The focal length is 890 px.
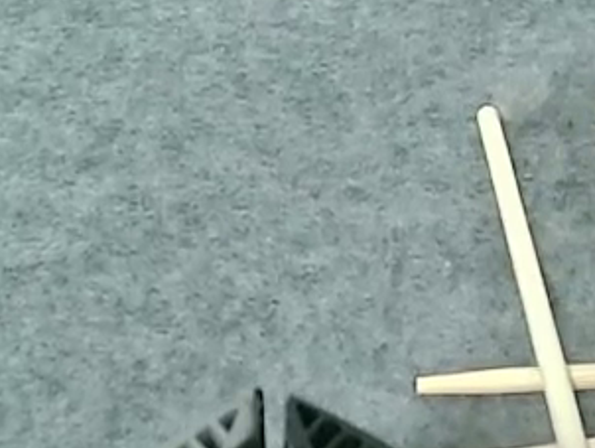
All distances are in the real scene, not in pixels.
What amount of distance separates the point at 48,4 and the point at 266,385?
14.0 cm

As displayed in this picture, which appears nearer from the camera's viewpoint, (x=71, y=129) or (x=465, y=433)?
(x=465, y=433)

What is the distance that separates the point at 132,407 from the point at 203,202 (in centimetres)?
5.3

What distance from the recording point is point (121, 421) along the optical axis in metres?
0.183

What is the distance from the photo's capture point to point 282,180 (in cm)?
21.7

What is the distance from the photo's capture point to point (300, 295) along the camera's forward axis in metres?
0.194

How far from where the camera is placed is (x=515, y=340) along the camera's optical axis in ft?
0.606

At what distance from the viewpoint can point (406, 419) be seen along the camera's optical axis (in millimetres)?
176

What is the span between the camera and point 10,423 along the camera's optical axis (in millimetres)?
185

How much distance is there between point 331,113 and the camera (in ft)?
0.749

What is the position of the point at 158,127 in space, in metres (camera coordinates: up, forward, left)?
(0.024, 0.231, 0.035)

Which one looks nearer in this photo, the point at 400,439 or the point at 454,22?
the point at 400,439

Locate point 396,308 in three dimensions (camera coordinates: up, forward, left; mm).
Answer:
(-18, 190, -21)

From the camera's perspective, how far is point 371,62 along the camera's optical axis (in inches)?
9.32

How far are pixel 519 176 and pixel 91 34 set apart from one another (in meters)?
0.125

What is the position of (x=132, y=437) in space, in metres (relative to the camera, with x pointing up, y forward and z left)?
(-0.043, 0.181, 0.033)

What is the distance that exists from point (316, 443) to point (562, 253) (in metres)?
0.099

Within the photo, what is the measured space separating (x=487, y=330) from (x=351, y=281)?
3.2 cm

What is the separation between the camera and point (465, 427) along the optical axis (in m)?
0.175

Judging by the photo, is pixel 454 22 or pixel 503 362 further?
pixel 454 22

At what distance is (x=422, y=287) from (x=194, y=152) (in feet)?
0.228
